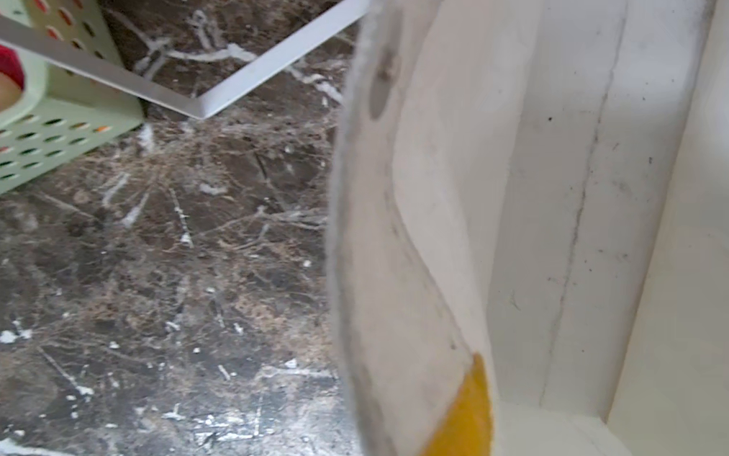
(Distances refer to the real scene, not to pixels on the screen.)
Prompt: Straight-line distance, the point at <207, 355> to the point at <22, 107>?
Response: 6.0 inches

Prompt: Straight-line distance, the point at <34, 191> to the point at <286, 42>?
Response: 6.9 inches

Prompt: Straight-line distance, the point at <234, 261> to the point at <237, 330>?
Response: 1.5 inches

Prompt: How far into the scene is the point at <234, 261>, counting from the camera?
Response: 12.0 inches

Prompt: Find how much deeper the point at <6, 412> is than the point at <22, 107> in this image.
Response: 4.3 inches

